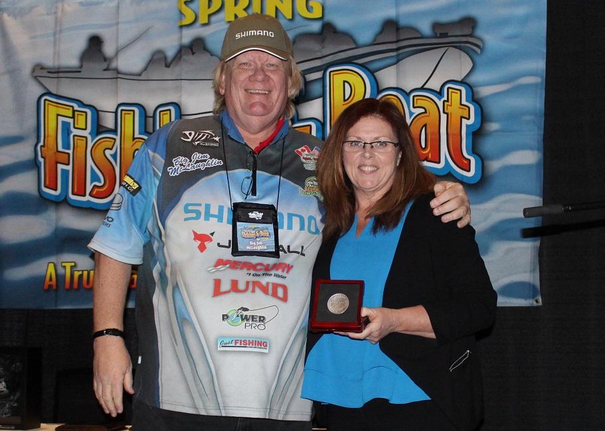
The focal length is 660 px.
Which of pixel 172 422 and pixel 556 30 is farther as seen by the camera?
pixel 556 30

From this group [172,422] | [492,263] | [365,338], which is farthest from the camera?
[492,263]

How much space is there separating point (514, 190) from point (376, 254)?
1724mm

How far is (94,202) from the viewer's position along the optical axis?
355 cm

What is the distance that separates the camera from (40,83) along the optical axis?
358 centimetres

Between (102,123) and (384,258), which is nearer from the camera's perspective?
(384,258)

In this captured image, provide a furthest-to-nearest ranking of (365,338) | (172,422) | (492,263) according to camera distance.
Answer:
1. (492,263)
2. (172,422)
3. (365,338)

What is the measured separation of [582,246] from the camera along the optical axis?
10.9 ft

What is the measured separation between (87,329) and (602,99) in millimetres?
2977

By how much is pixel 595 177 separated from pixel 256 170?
6.72 feet

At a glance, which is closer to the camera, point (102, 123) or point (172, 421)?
point (172, 421)

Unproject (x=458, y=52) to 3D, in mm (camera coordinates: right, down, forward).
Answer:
(785, -822, 3328)

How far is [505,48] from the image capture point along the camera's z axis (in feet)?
10.8

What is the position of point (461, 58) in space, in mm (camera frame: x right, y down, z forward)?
(802, -788, 3328)

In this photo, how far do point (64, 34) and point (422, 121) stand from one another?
197cm

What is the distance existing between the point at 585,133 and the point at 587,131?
16 millimetres

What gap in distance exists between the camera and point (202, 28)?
3469 millimetres

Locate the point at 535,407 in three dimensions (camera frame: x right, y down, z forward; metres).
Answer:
(1.17, 0.96, 3.32)

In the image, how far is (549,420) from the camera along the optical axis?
331 centimetres

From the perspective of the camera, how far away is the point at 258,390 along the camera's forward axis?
187 centimetres

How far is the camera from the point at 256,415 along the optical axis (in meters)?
1.87

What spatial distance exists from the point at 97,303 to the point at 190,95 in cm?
175

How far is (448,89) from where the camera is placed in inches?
131
